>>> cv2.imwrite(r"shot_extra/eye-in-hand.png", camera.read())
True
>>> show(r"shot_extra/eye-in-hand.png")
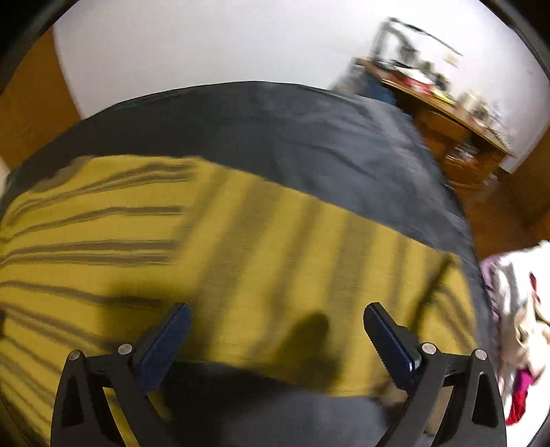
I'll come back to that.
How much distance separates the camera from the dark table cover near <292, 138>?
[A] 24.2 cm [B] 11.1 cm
A
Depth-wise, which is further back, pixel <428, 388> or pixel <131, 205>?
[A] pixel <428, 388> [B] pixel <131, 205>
B
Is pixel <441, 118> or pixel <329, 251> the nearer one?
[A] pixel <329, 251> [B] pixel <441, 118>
A
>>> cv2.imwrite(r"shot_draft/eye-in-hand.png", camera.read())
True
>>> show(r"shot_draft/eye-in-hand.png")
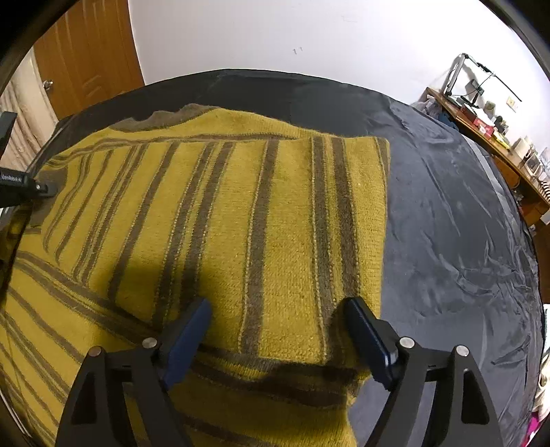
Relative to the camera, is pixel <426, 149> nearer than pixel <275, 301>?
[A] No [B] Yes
A
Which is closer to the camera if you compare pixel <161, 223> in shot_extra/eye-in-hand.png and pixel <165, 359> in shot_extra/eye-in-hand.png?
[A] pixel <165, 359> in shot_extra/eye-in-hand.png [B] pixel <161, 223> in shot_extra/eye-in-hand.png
A
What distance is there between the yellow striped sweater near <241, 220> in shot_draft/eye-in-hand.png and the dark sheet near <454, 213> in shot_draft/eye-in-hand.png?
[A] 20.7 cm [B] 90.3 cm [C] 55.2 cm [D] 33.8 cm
A
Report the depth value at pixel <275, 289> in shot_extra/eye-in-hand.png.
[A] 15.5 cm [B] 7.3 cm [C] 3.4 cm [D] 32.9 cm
A
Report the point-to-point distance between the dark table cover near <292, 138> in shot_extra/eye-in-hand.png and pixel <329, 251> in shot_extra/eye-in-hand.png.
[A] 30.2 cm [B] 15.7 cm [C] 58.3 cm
B
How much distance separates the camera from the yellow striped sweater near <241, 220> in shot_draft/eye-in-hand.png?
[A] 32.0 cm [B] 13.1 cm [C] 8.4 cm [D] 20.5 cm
B
